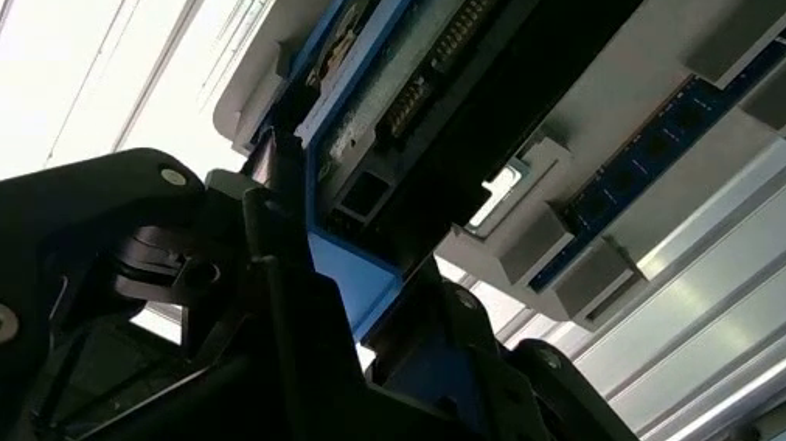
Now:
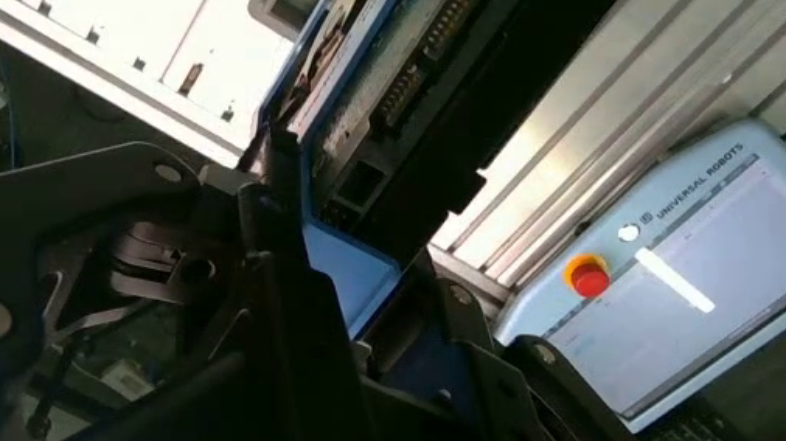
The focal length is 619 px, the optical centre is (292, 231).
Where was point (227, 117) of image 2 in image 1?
hidden
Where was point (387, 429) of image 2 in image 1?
on the gripper
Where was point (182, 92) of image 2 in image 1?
hidden
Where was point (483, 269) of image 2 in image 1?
out of view
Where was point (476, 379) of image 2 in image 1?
on the gripper
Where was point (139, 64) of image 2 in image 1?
hidden
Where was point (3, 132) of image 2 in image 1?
out of view
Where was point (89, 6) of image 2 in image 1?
out of view
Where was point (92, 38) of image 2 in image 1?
out of view
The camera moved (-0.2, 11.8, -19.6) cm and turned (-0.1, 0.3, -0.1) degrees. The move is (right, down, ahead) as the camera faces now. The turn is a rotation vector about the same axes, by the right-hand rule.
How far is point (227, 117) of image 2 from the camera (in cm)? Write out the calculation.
Match in image 1: hidden, so can't triangulate
Estimated depth ~ 51.4 cm
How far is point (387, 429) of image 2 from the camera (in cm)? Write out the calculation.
Match in image 1: it moves with the camera, so can't triangulate
Estimated depth ~ 8.4 cm
